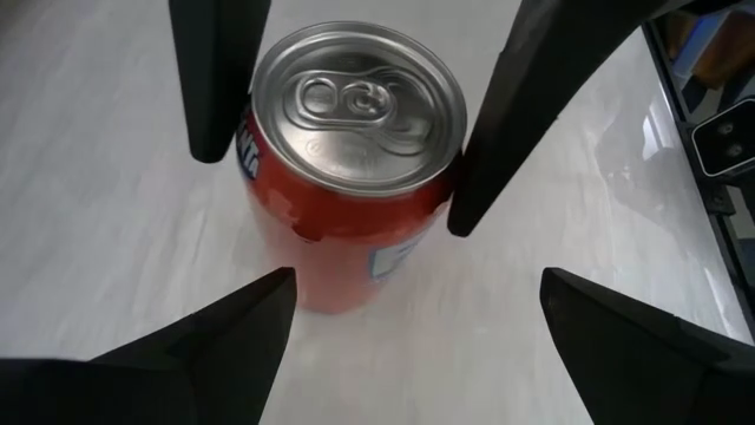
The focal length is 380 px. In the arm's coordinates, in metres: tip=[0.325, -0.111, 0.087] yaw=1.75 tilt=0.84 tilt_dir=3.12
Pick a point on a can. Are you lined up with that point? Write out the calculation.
Can: pixel (355, 177)
Spot straight below the gripper: (362, 338)
Gap right in the picture ≈ -0.023 m
Gap up in the picture ≈ 0.012 m
Picture right, in the arm's axes = (cos(yaw), sin(yaw)) = (cos(1.75), sin(1.75)) = (-0.178, 0.984)
Picture up, in the arm's axes = (-sin(yaw), cos(yaw)) = (-0.984, -0.178)
Move = gap right · picture right + gap up · picture up = -0.023 · (-0.178, 0.984) + 0.012 · (-0.984, -0.178) = (-0.008, -0.025) m
New position = tip + move = (0.325, -0.111) + (-0.008, -0.025) = (0.317, -0.136) m
Length of the move = √((-0.008)² + (-0.025)²) = 0.026 m
Lined up (within 0.02 m)? 0.026 ≥ 0.02, so no
